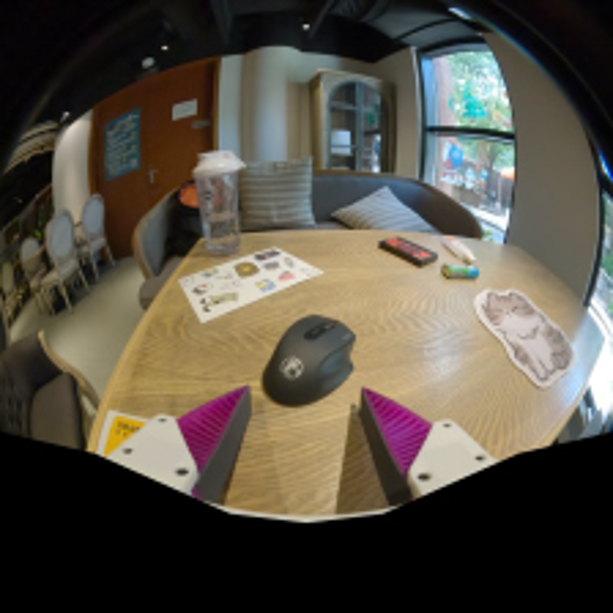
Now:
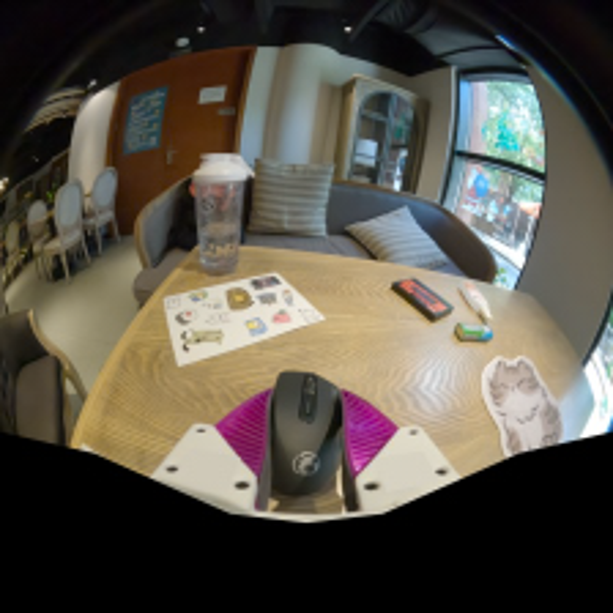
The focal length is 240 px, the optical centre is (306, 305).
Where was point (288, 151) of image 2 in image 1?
[266, 153]
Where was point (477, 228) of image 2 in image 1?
[461, 200]
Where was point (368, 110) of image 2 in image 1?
[336, 102]
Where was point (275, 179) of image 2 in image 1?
[258, 178]
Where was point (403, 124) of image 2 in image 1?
[373, 110]
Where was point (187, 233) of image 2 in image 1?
[183, 240]
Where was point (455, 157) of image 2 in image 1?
[427, 133]
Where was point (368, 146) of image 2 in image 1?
[341, 136]
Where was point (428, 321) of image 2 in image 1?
[416, 267]
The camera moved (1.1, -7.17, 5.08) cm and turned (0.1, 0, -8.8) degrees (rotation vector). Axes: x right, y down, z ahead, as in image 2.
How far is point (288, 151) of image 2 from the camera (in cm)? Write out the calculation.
In image 1: (266, 153)
Lens distortion: too large to triangulate
Estimated depth ~ 210.8 cm
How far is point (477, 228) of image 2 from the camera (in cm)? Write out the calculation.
In image 1: (461, 200)
Lens distortion: too large to triangulate
Estimated depth ~ 153.4 cm
